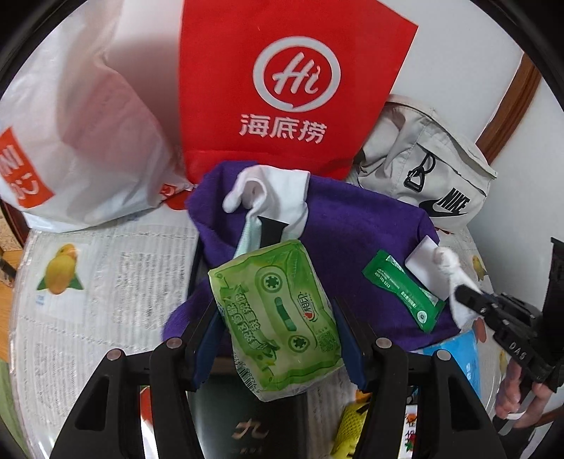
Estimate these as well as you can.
Tell me the distance from the viewpoint to the spot at column 318, row 370.
Answer: 0.090 metres.
Tell me the distance from the viewpoint to the spot at column 394, row 313.
Answer: 0.225 metres.
Tell me the distance from the viewpoint to the spot at column 435, row 304.
Answer: 0.222 metres.
Tell me the distance from the viewpoint to the spot at column 336, row 190.
Answer: 0.276 metres.
Tell me the distance from the viewpoint to the spot at column 410, row 123.
Answer: 0.214 metres.
Tell me the distance from the viewpoint to the spot at column 207, row 169.
Answer: 0.250 metres.
